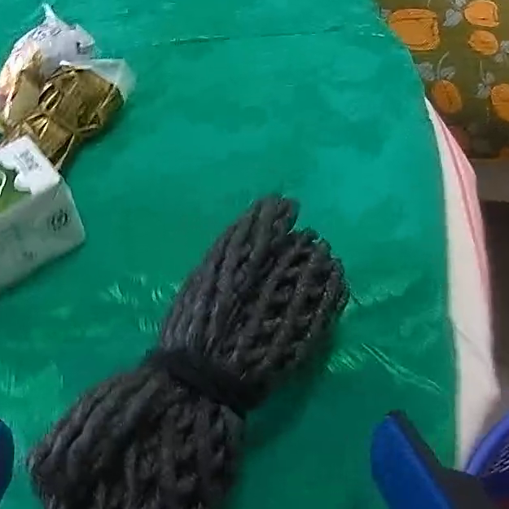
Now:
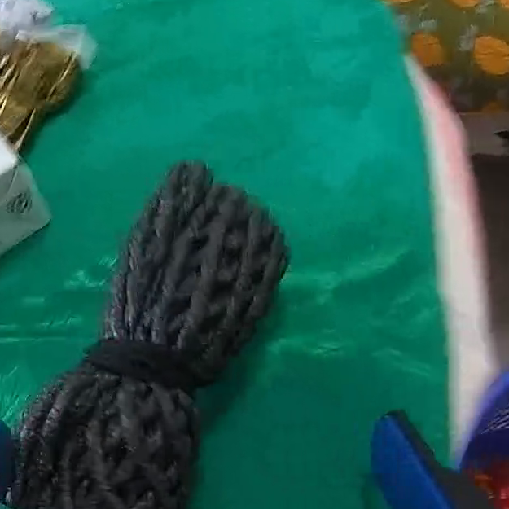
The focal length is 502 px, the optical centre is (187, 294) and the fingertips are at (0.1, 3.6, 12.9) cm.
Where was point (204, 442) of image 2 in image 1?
[243, 449]
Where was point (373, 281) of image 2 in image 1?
[384, 304]
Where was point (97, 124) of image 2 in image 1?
[132, 150]
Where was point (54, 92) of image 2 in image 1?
[93, 119]
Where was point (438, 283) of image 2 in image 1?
[446, 309]
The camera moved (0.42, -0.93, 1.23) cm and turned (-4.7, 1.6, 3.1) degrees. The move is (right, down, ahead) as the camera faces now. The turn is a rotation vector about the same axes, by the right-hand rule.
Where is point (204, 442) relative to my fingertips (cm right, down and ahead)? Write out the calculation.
In image 1: (243, 449)
Lens distortion: small
Corrected for the turn = (243, 449) rotated by (4.7, -1.6, -3.1) degrees = (235, 402)
Shift in y = 402 − 442 = -40 px
Pixels from centre = 402 − 294 = 108 px
Depth = (focal length × move down − pixels from centre × move ahead) / shift = (502 × (-0.93) − 108 × 1.23) / (-40) = (-466.86 − 132.84) / (-40) = -599.7 / (-40) = 15.0 cm
Right of the camera ≈ 0.5 cm
Down from the camera ≈ 4.6 cm
From the fingertips = (right, down, depth) − fingertips = (0.5, 4.6, 15.0) − (0.1, 3.6, 12.9) = (0.4, 1.0, 2.1) cm
Between the fingers? no
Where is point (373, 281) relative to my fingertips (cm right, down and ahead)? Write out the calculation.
In image 1: (384, 304)
Lens distortion: large, but it mostly cancels out here
Corrected for the turn = (384, 304) rotated by (4.7, -1.6, -3.1) degrees = (368, 253)
Shift in y = 253 − 281 = -28 px
Pixels from centre = 253 − 294 = -41 px
Depth = (focal length × move down − pixels from centre × move ahead) / shift = (502 × (-0.93) − (-41) × 1.23) / (-28) = (-466.86 − (-50.43)) / (-28) = -416.43 / (-28) = 14.9 cm
Right of the camera ≈ 5.8 cm
Down from the camera ≈ -0.4 cm
From the fingertips = (right, down, depth) − fingertips = (5.8, -0.4, 14.9) − (0.1, 3.6, 12.9) = (5.7, -4.0, 2.0) cm
Between the fingers? no
